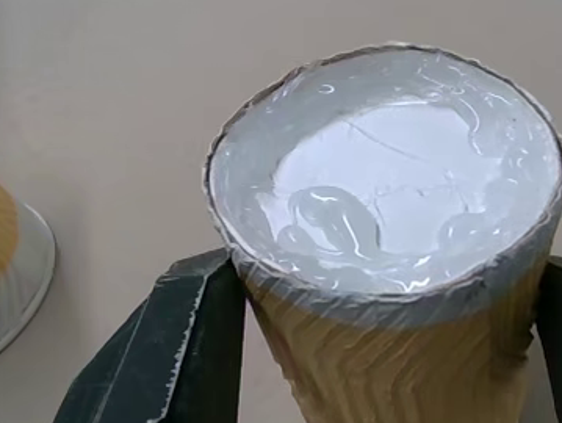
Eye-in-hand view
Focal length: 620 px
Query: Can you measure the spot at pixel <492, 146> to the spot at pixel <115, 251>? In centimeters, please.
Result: 14.4 cm
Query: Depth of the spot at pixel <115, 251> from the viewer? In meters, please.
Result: 0.204 m
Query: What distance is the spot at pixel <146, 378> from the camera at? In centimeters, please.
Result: 6.5 cm
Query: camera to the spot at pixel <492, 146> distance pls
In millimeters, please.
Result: 89 mm
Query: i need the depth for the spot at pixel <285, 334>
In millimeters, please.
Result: 88 mm
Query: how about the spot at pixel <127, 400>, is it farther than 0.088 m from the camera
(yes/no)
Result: no
